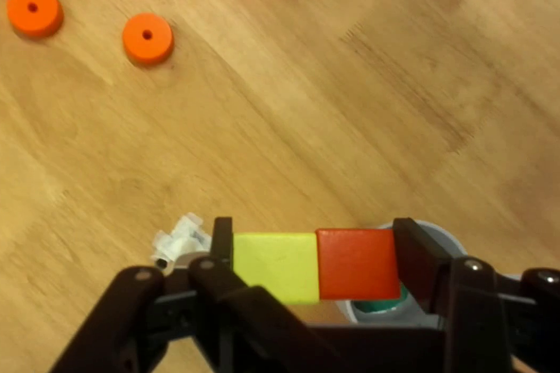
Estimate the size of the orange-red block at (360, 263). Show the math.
Actual span ~ 3.2 cm
Opposite edges: (318, 265), (395, 262)
Apparent span = sqrt((395 - 318)**2 + (265 - 262)**2) = 77 px
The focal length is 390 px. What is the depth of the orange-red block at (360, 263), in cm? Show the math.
Distance from the camera = focal length * actual span / apparent span = 390 * 3.2 / 77 = 16.2 cm
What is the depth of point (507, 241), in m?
0.315
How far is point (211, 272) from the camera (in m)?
0.117
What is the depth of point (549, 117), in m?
0.325
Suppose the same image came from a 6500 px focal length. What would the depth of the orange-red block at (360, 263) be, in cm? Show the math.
Distance from the camera = focal length * actual span / apparent span = 6500 * 3.2 / 77 = 270.1 cm
